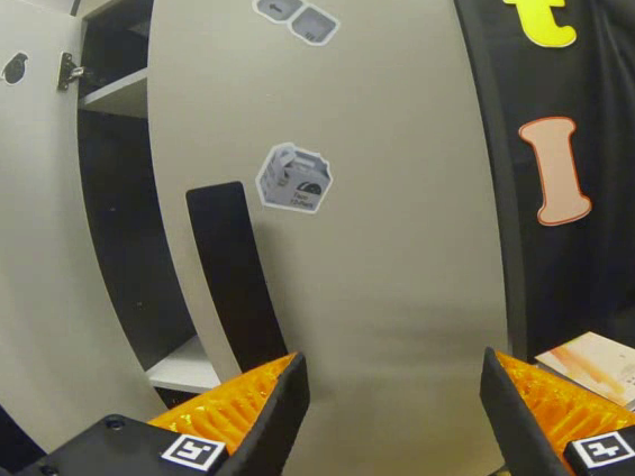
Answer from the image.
Determine whether the spot at [325, 282] is located at a distance greater than 10 cm from the camera. Write 1 for yes and 0 for no.
=> 1
From where this photo was taken, how far away is the book at pixel [611, 368]? Use a full sentence.
=> The distance from the camera to the book at pixel [611, 368] comes out to 45.3 cm.
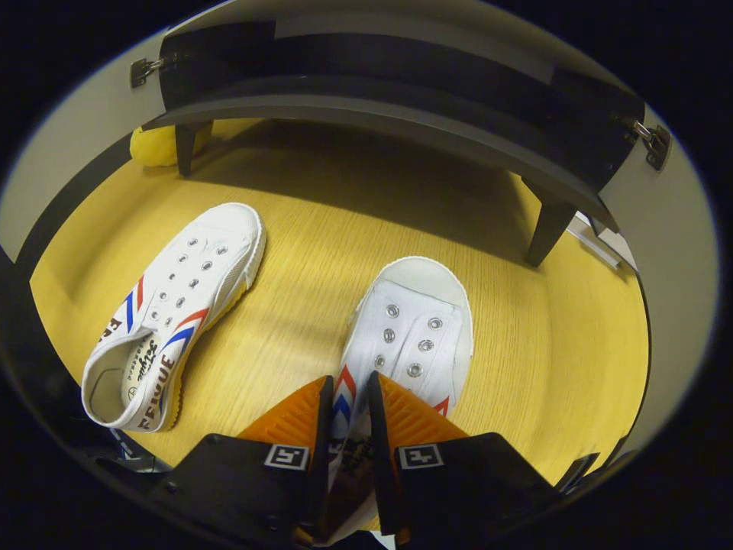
Determine whether the spot at [508, 357] is located at a distance greater than 40 cm from the camera. Write 1 for yes and 0 for no.
=> 0
From where this photo was taken, how far away is the spot at [511, 156]? Use a full sentence.
=> The distance from the camera to the spot at [511, 156] comes out to 12.8 cm.
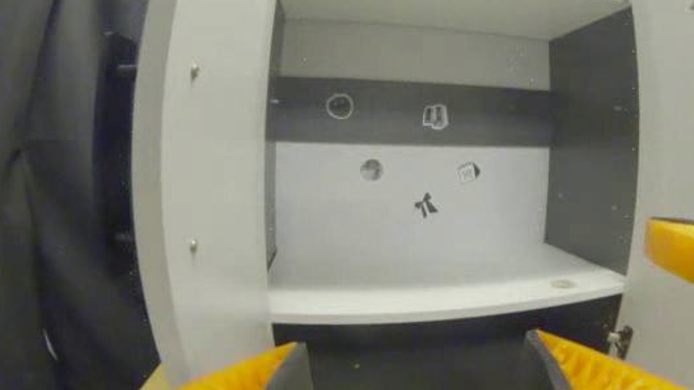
Determine whether the white shoe cabinet at pixel [428, 300] is located at a distance greater than 100 cm from the camera. Write 1 for yes and 0 for no.
=> 0
From where this photo was taken, how far away is the spot at [415, 292]? Use a full sentence.
=> The distance from the camera to the spot at [415, 292] comes out to 51.4 cm.
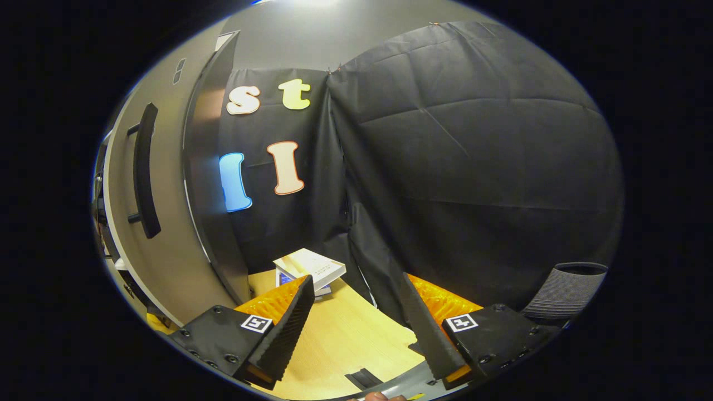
Determine whether the spot at [206, 216] is located at a distance greater than 60 cm from the camera. Write 1 for yes and 0 for no.
=> 0
From where this photo was taken, how far away is the spot at [336, 127]? Use a full sentence.
=> The distance from the camera to the spot at [336, 127] comes out to 87.5 cm.
